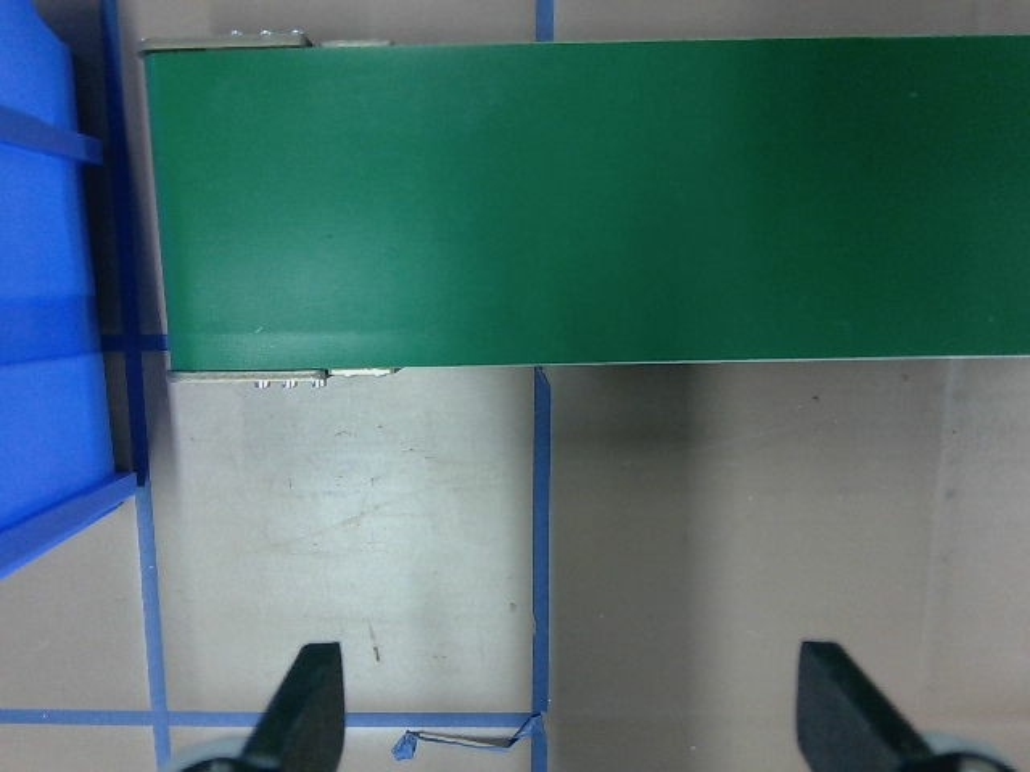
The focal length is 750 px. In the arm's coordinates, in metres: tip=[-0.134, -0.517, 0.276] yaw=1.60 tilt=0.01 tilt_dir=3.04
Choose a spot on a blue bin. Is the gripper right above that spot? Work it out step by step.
Blue bin: pixel (58, 481)
Spot straight below the gripper: (543, 438)
Gap right in the image: about -0.252 m
Gap up in the image: about -0.007 m
Image right, in the arm's axes = (cos(yaw), sin(yaw)) = (cos(1.60), sin(1.60)) = (-0.029, 1.000)
Image up, in the arm's axes = (-sin(yaw), cos(yaw)) = (-1.000, -0.029)
Move = gap right * image right + gap up * image up = -0.252 * (-0.029, 1.000) + (-0.007) * (-1.000, -0.029) = (0.014, -0.252) m
Target = tip + move = (-0.134, -0.517) + (0.014, -0.252) = (-0.120, -0.769) m
Distance to move = sqrt(0.014^2 + (-0.252)^2) = 0.252 m
Lined up (within 0.02 m)? 0.252 >= 0.02, so no
